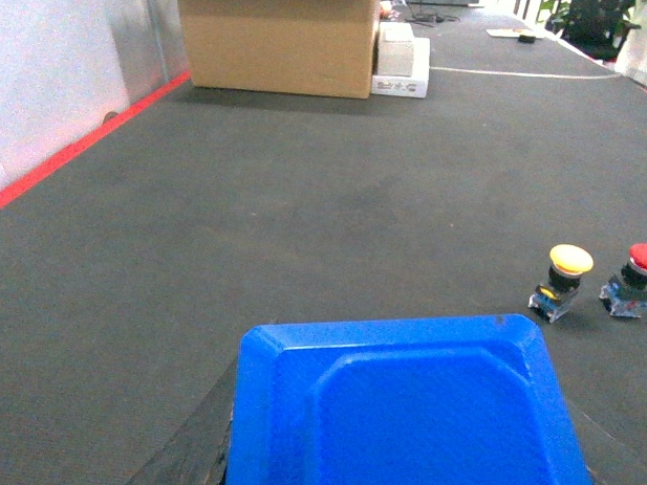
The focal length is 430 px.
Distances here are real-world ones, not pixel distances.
The vector from the point at <412, 103> to the point at <259, 291> has a length of 744 mm.
From the lens, the point at <412, 103> is about 1041 mm away.
A straight line from the point at <152, 295> to the point at <235, 280> would be 92 mm long.
The range from the camera to the point at <235, 280> is 502 mm.
In the real scene, the point at <360, 374> and the point at <92, 65> are separated by 1032 mm, point to point.
Between the point at <360, 374> and the point at <92, 65>, the one that comes first in depth is the point at <360, 374>.
